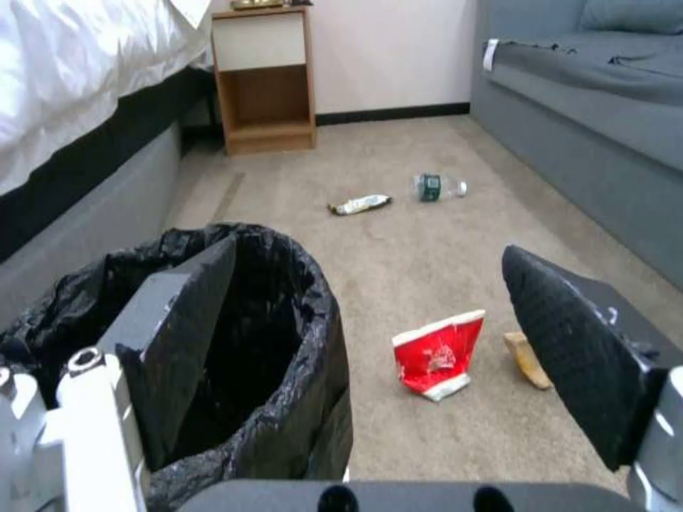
Quick one: depth of the surface at [597, 242], in mm? Just the number.

877

what is distance of the surface at [326, 270] to the camera
Give it in mm. Just the number.

862

Which is nearer in depth, the surface at [611, 125] or the surface at [146, 172]?

surface at [611, 125]

What's the camera's distance to the surface at [172, 36], in mm? Just the number.

1096

